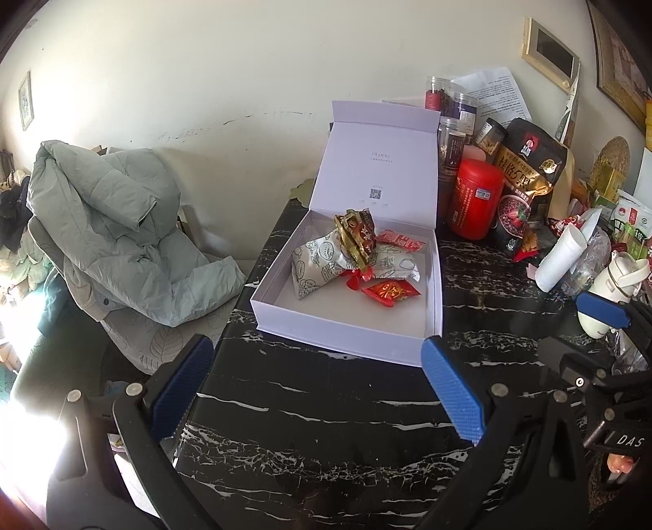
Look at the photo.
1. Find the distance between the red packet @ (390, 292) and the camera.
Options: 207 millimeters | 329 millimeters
329 millimeters
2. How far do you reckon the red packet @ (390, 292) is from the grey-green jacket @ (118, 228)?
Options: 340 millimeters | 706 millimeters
706 millimeters
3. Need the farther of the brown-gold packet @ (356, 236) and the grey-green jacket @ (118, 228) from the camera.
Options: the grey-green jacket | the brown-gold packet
the grey-green jacket
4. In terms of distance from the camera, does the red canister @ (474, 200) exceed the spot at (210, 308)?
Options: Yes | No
No
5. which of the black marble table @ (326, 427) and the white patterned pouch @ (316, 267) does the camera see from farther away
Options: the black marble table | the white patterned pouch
the white patterned pouch
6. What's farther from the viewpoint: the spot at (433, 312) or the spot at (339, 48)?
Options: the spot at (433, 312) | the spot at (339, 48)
the spot at (339, 48)
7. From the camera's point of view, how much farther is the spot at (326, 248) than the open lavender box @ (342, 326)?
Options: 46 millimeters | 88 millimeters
88 millimeters
